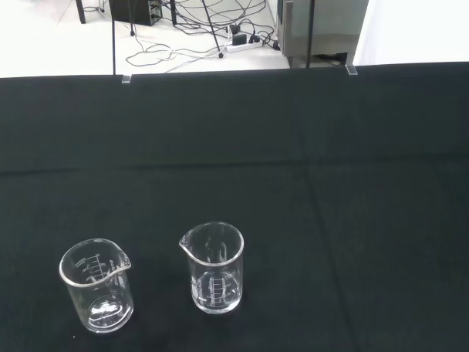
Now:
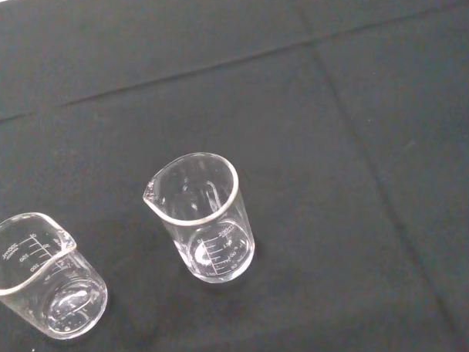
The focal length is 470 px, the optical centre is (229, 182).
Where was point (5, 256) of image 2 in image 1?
[76, 265]
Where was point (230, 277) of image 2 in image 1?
[222, 311]
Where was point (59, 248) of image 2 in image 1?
[110, 268]
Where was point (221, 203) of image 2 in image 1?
[228, 258]
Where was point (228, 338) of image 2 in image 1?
[215, 351]
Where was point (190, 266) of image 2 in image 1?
[196, 298]
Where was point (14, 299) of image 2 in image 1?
[83, 293]
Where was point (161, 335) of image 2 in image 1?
[168, 341]
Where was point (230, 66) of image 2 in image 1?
[243, 166]
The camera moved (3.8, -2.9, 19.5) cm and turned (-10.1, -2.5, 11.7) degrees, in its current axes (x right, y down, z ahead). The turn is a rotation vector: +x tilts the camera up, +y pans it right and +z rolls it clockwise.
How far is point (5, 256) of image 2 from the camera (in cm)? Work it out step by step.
Match in image 1: (76, 265)
Lens distortion: small
Corrected for the turn = (76, 265) rotated by (10.1, 2.5, -11.7) degrees = (112, 208)
Disparity in x = 112 - 5 = 107 px
Pixels from centre = 112 - 229 = -117 px
Depth = (focal length × move right - pixels from centre × move ahead) / disparity = (470 × 3.8 - (-117) × 19.5) / 107 = (1786 - (-2281.5)) / 107 = 4067.5 / 107 = 38.0 cm
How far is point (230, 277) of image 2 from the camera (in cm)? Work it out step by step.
Match in image 1: (222, 311)
Lens distortion: small
Corrected for the turn = (222, 311) rotated by (10.1, 2.5, -11.7) degrees = (260, 223)
Disparity in y = 223 - 277 = -54 px
Pixels from centre = 223 - 182 = 41 px
Depth = (focal length × move down - pixels from centre × move ahead) / disparity = (470 × (-2.9) - 41 × 19.5) / (-54) = (-1363 - 799.5) / (-54) = -2162.5 / (-54) = 40.0 cm
